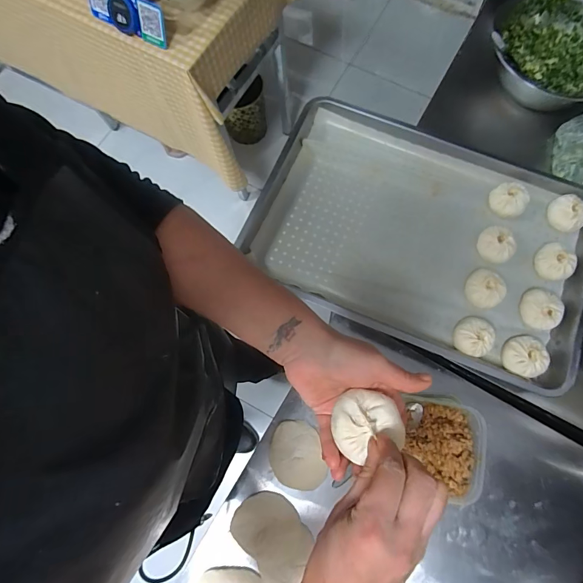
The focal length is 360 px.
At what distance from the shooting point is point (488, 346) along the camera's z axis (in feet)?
1.883

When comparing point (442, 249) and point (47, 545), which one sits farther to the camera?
point (442, 249)

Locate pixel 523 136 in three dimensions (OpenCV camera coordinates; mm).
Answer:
(501, -334, 746)

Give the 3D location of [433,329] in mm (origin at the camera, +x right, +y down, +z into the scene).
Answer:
(248, 66, 607)

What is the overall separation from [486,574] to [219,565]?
396 millimetres

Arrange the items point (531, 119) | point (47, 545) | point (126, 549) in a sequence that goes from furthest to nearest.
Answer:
point (531, 119) → point (126, 549) → point (47, 545)

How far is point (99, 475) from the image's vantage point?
0.772 feet

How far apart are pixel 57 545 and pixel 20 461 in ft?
0.172

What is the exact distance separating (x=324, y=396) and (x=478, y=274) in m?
0.408

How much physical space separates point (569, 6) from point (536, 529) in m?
0.997

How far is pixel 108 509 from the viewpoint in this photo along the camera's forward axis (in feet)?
0.770

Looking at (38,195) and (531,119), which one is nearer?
(38,195)

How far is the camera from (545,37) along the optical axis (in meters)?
0.724

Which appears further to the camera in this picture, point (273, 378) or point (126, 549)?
point (273, 378)

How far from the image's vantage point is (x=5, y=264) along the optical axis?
0.669 ft

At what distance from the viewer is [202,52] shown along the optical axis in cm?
92.5

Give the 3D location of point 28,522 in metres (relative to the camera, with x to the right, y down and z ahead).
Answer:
(-0.137, 0.122, 0.202)

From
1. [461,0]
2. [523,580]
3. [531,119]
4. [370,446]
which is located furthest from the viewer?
[461,0]

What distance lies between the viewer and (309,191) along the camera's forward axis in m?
0.701

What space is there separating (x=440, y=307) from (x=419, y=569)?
407mm

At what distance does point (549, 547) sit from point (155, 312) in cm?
65.8

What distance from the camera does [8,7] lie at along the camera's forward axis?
1080 mm

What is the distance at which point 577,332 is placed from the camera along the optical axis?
56.3cm
